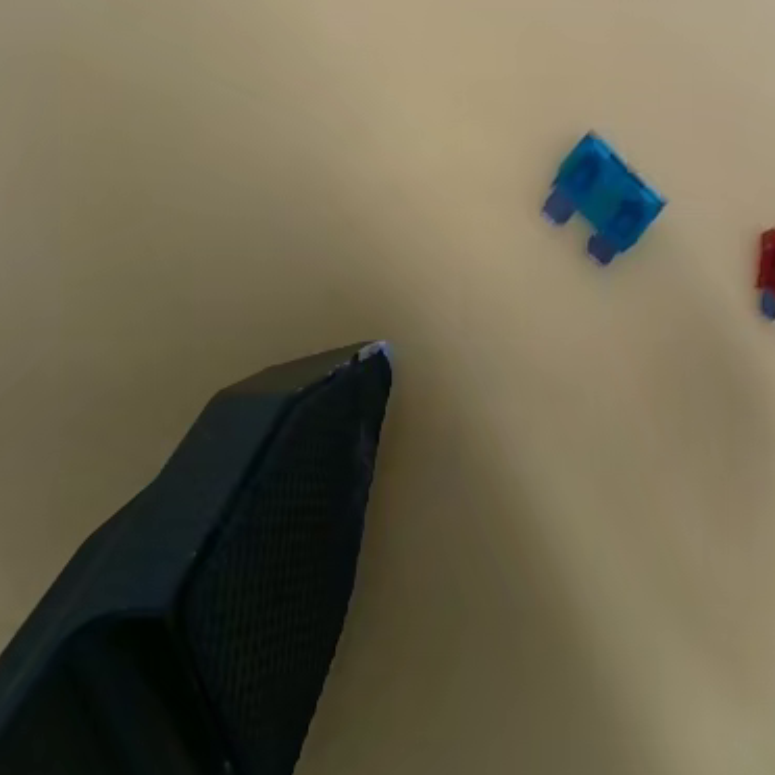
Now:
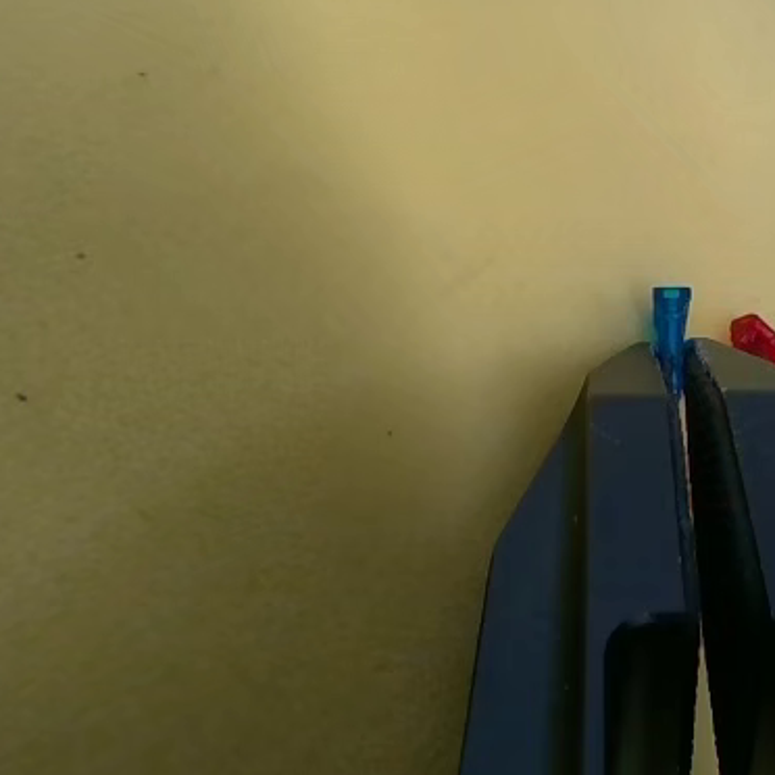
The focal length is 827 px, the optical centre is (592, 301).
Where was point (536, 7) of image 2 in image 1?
[600, 18]
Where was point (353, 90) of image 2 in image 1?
[476, 106]
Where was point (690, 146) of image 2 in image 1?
[731, 108]
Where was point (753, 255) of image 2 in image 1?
out of view
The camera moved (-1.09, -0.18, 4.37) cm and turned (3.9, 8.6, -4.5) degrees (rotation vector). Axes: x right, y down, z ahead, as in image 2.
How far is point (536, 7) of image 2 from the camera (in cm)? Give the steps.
In image 1: (600, 18)
Lens distortion: small
Without the rotation = (600, 18) rotated by (-3.9, -8.6, 4.5) degrees = (496, 74)
Shift in y = 74 - 7 = 67 px
Pixels from centre = 74 - 301 = -227 px
Depth = (focal length * move down - pixels from centre * move ahead) / shift = (827 * (-0.18) - (-227) * 4.37) / 67 = (-148.86 - (-991.99)) / 67 = 843.13 / 67 = 12.6 cm
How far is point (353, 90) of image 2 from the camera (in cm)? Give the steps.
In image 1: (476, 106)
Lens distortion: small
Without the rotation = (476, 106) rotated by (-3.9, -8.6, 4.5) degrees = (362, 146)
Shift in y = 146 - 90 = 56 px
Pixels from centre = 146 - 301 = -155 px
Depth = (focal length * move down - pixels from centre * move ahead) / shift = (827 * (-0.18) - (-155) * 4.37) / 56 = (-148.86 - (-677.35)) / 56 = 528.49 / 56 = 9.4 cm
